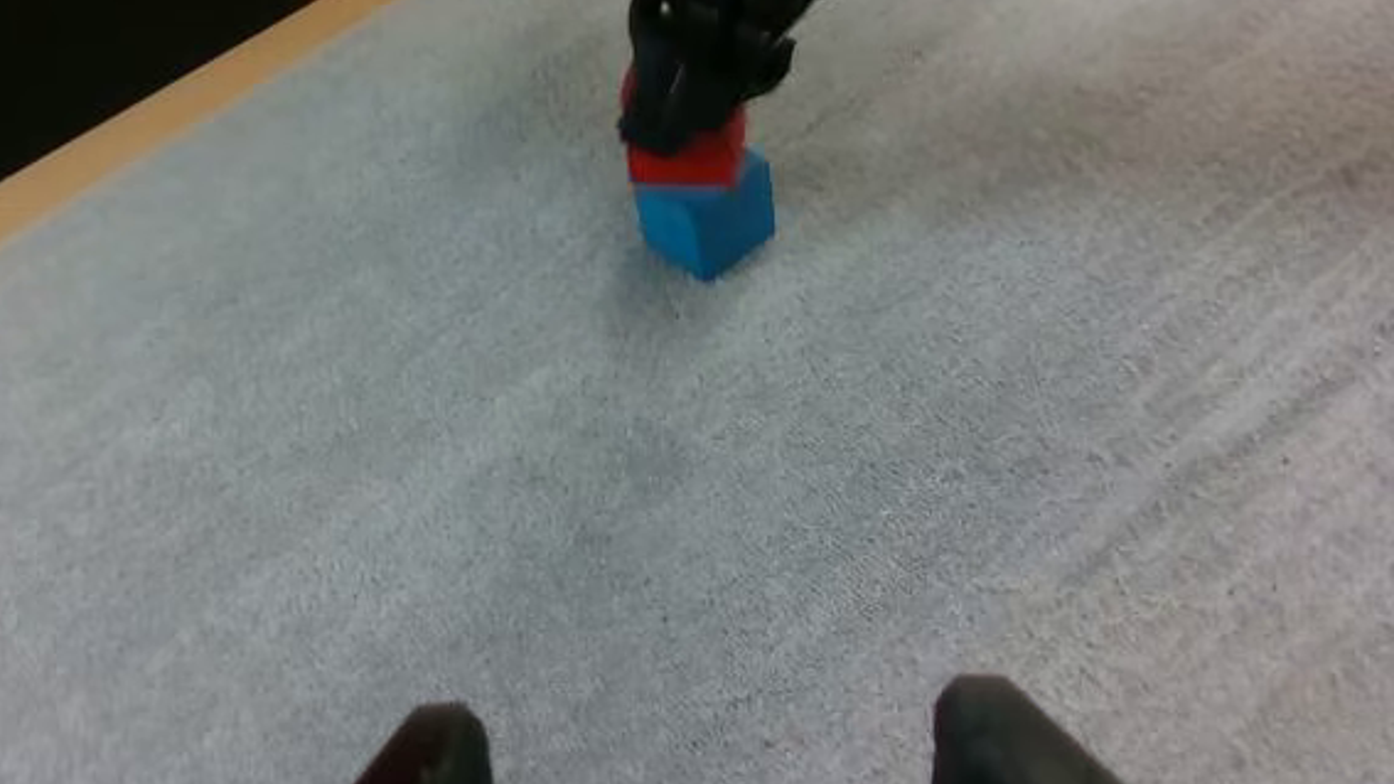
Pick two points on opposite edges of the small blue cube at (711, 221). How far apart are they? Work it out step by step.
Real size ~ 5.0 cm
Endpoints: (649, 243), (770, 201)
Size in pixels = sqrt((770 - 649)**2 + (243 - 201)**2) = 128 px
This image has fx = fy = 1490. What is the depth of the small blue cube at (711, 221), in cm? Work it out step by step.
Depth = focal length * real size / size in pixels = 1490 * 5.0 / 128 = 58.2 cm
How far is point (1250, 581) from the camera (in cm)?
46.5
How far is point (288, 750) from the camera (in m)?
0.47
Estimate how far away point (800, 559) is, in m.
0.49
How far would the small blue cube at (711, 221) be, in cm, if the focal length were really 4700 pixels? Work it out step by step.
Depth = focal length * real size / size in pixels = 4700 * 5.0 / 128 = 183.6 cm
